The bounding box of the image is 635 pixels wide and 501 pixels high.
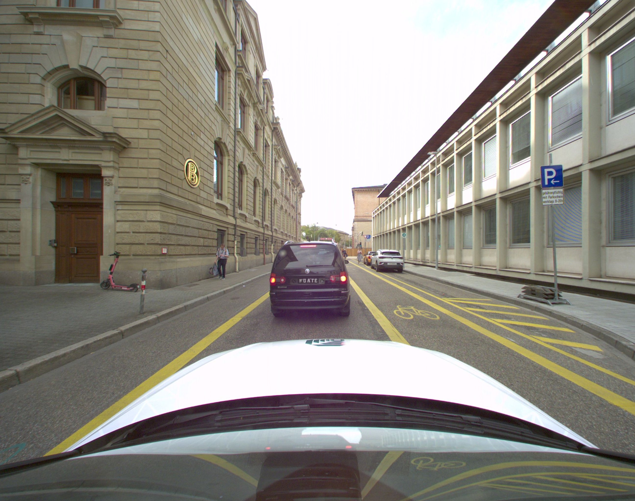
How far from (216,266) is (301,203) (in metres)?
44.2

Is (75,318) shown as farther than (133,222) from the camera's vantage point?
No

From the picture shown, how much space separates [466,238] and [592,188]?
7.53 m

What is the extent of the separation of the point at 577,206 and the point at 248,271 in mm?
16285

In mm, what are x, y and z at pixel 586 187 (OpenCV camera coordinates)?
(8532, -1957, 7673)

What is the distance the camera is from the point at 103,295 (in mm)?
6890

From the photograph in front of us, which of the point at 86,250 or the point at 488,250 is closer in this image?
the point at 86,250

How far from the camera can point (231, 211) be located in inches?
585

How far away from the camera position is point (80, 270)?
864cm

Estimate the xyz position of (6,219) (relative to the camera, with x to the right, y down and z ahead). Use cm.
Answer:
(-1055, -98, 793)

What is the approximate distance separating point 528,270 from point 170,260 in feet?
47.5

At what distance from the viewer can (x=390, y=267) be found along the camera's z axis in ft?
54.0

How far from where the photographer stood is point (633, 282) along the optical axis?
21.2 feet

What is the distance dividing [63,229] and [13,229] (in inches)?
45.9

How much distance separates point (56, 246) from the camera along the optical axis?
8469 mm

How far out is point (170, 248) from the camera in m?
8.88

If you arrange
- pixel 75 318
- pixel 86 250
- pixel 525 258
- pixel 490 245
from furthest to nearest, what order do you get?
pixel 490 245 → pixel 525 258 → pixel 86 250 → pixel 75 318

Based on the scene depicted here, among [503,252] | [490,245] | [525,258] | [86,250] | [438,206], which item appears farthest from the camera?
[438,206]

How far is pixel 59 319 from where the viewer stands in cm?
475

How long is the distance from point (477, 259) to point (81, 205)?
18235 mm

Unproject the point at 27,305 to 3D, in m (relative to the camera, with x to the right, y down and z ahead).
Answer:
(-6.97, 1.33, 5.62)

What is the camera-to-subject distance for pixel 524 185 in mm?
10072

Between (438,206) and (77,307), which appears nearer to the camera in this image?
(77,307)
